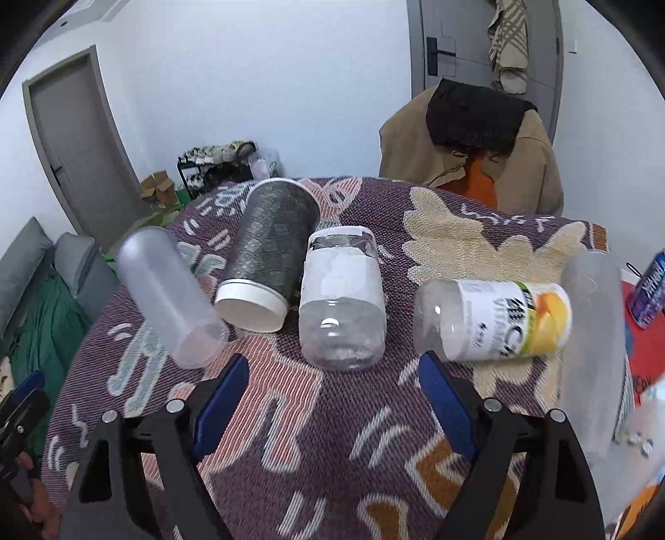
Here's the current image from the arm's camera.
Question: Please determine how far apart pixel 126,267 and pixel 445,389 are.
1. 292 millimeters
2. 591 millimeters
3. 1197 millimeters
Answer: 1. 292 millimeters

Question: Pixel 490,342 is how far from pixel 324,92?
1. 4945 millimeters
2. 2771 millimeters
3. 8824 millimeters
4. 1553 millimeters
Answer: 4. 1553 millimeters

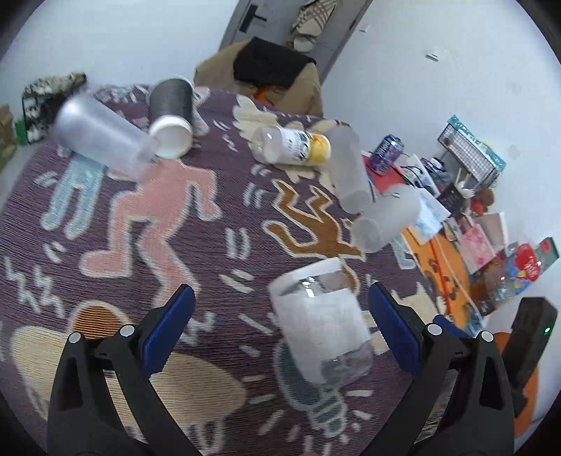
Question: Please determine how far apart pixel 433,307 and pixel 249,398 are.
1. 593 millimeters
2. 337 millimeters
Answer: 2. 337 millimeters

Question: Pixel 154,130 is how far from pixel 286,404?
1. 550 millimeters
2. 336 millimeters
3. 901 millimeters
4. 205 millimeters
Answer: 2. 336 millimeters

